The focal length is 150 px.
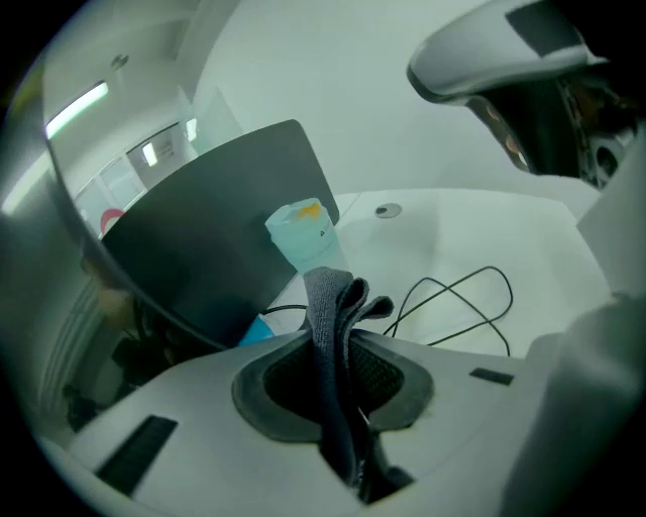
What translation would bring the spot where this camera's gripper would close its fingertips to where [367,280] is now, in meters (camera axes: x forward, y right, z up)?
(0.126, 0.059, 0.014)

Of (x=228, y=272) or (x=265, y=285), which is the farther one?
(x=265, y=285)

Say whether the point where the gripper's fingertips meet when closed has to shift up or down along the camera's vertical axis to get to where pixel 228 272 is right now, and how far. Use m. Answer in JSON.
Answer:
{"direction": "up", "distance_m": 0.030}

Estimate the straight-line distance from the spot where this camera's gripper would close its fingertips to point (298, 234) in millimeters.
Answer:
105

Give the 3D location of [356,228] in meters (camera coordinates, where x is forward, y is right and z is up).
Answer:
(0.347, 0.072, 0.063)

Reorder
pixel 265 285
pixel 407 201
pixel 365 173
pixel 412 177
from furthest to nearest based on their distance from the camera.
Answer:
pixel 365 173 > pixel 412 177 > pixel 407 201 > pixel 265 285

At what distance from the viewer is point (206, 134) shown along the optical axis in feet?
3.545

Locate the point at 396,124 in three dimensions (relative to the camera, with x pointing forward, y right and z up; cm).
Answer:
(69.4, 42.2, 78.4)

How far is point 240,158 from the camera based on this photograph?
17.6 cm

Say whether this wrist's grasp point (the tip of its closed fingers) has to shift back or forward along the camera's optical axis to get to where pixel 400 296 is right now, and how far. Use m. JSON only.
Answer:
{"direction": "forward", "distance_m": 0.085}

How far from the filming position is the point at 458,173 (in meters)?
0.653

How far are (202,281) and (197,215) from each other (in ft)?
0.274

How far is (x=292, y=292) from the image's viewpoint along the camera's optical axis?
0.265 m

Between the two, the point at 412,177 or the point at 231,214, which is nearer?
the point at 231,214

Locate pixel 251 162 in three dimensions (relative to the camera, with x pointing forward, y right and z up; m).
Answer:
(0.190, -0.108, 0.137)

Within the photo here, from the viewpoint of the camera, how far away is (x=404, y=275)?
0.710 feet

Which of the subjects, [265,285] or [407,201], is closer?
[265,285]

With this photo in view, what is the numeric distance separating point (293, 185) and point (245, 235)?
0.398 feet

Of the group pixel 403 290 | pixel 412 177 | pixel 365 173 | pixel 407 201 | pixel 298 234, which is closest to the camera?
pixel 298 234

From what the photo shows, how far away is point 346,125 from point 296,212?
3.589ft

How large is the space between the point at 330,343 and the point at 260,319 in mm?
159

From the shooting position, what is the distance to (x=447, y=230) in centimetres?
23.9

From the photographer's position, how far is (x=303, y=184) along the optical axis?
268mm

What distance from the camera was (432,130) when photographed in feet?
1.920

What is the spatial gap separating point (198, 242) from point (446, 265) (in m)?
0.346

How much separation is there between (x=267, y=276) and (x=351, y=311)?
186 millimetres

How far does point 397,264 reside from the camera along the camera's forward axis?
0.237m
